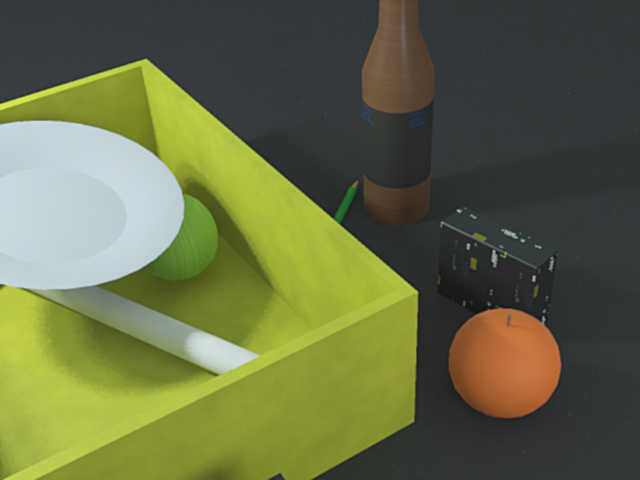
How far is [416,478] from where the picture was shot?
0.610m

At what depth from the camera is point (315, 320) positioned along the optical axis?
2.326ft

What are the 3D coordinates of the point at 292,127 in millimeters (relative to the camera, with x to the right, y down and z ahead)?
(-29, -118, 972)

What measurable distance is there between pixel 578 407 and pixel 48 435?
37.3cm

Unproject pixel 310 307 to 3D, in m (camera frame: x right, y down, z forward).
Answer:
(-0.007, 0.052, 0.708)

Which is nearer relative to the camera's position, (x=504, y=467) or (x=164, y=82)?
(x=504, y=467)

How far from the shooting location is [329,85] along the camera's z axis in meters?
1.041

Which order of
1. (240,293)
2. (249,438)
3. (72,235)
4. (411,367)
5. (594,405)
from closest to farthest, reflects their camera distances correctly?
(249,438), (411,367), (594,405), (72,235), (240,293)

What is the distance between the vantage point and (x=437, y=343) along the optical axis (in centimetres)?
70.9

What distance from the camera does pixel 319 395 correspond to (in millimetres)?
572

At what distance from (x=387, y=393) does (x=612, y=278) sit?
25.4 cm

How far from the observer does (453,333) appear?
28.22 inches

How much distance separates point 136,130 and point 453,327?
0.355 metres

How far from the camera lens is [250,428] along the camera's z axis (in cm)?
55.1

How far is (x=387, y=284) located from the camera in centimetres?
58.6

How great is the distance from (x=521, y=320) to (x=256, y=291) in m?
0.232

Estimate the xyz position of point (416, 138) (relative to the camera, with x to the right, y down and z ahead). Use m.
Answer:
(0.081, -0.085, 0.778)

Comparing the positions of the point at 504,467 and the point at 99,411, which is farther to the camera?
the point at 99,411

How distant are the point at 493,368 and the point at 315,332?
132 mm

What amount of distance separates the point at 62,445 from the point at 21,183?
22.1cm

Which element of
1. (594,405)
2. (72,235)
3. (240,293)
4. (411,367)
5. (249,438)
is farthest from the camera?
(240,293)

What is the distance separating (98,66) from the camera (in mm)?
1102

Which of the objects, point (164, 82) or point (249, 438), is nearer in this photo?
point (249, 438)
